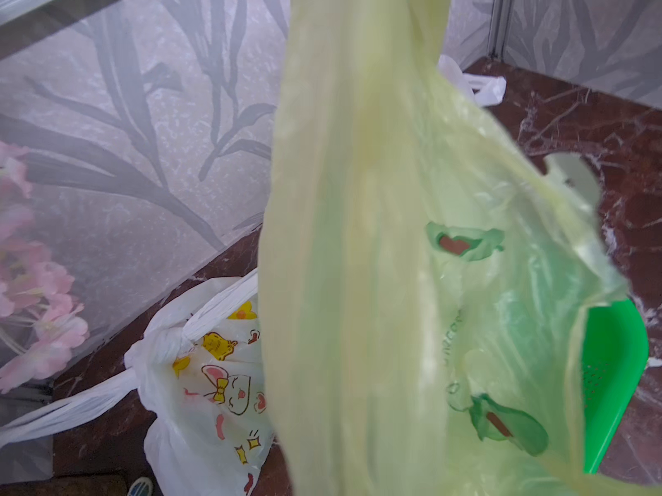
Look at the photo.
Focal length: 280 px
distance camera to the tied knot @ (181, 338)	0.31 metres
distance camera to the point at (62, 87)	0.36 metres
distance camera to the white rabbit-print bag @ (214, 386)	0.33 metres
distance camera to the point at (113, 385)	0.31 metres
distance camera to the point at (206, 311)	0.31 metres
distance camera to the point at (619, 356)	0.23 metres
